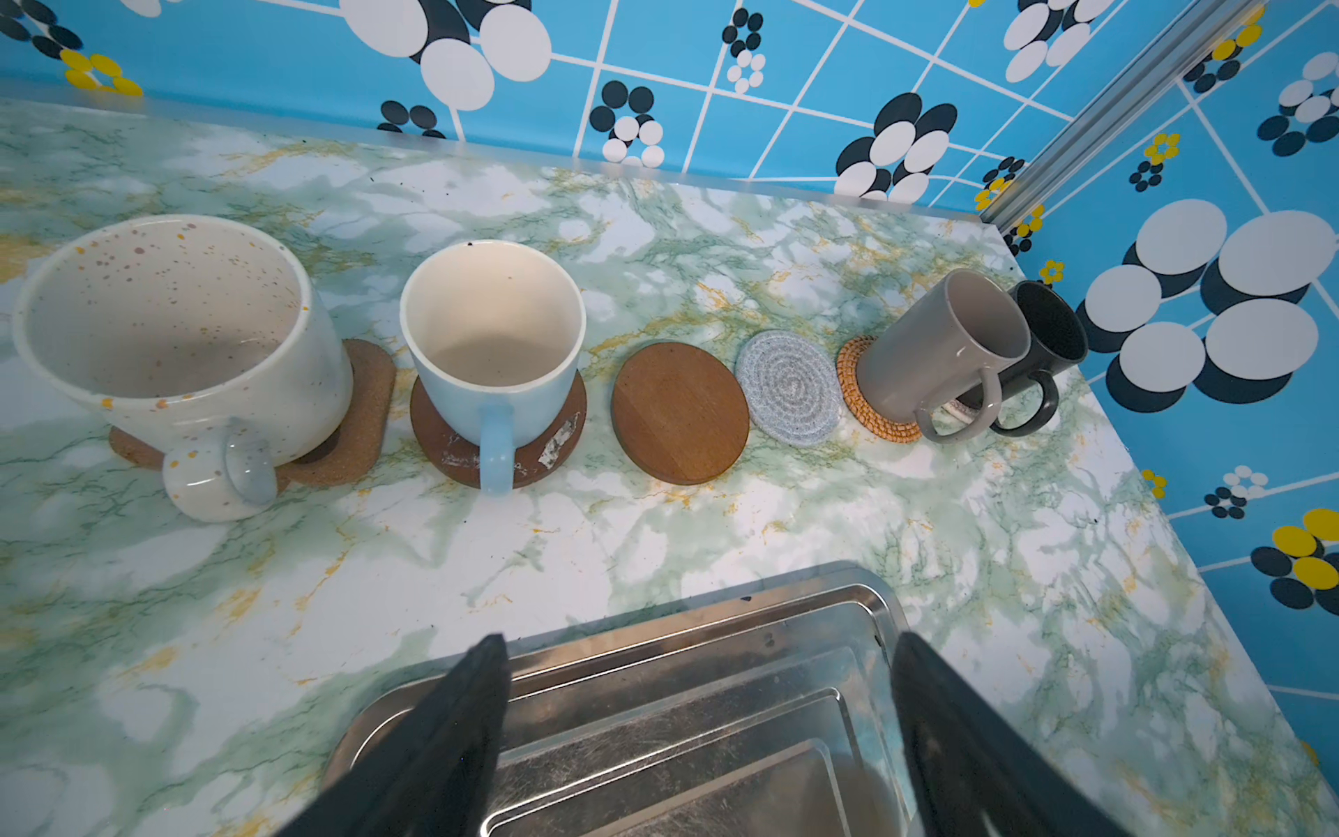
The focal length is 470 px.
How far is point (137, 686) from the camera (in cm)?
21.4
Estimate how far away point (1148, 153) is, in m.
0.56
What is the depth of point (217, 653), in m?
0.23
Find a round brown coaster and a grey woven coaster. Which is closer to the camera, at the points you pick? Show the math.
Round brown coaster: at (681, 408), depth ≈ 35.8 cm
Grey woven coaster: at (783, 367), depth ≈ 41.7 cm
Comparison: 35.8 < 41.7
Answer: round brown coaster
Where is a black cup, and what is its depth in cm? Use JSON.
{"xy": [1057, 350], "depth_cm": 43.3}
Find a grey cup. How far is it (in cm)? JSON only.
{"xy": [959, 335], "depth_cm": 34.1}
